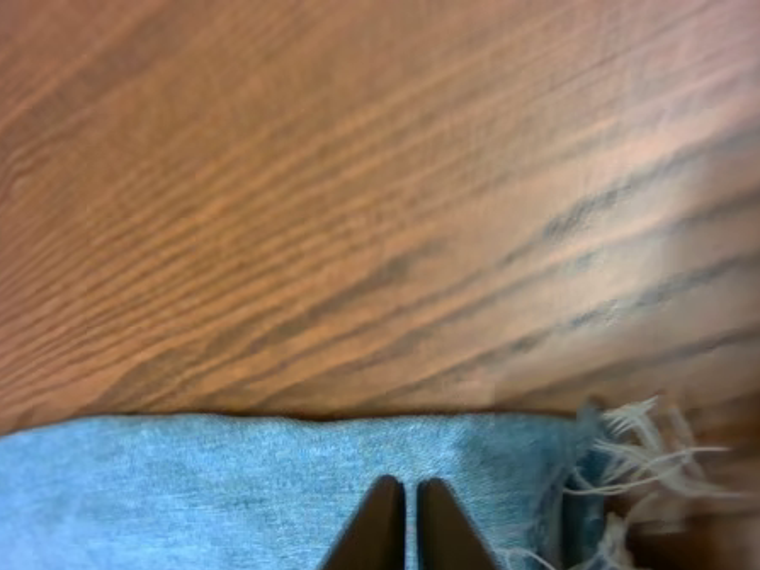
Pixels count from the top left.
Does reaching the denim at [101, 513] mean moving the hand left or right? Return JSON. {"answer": "left"}
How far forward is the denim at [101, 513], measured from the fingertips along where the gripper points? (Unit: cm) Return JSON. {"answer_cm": 7.5}
